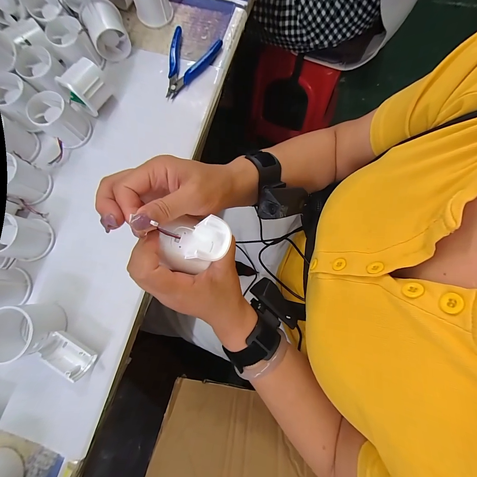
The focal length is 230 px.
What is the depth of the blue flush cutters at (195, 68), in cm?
35.8
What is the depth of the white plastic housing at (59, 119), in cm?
32.5
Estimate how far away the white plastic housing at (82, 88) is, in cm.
33.0
